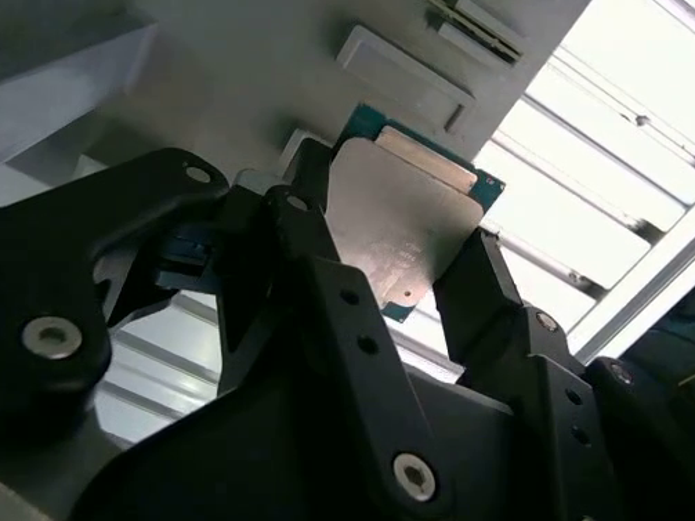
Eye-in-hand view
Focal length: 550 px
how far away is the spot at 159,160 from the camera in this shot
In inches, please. about 4.1 in
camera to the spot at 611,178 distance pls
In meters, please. about 0.250 m
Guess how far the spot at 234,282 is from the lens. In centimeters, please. about 10.9 cm
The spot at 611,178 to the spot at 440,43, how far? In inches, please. about 4.1 in
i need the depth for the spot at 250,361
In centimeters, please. about 9.5 cm
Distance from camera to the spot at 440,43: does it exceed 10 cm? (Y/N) Y
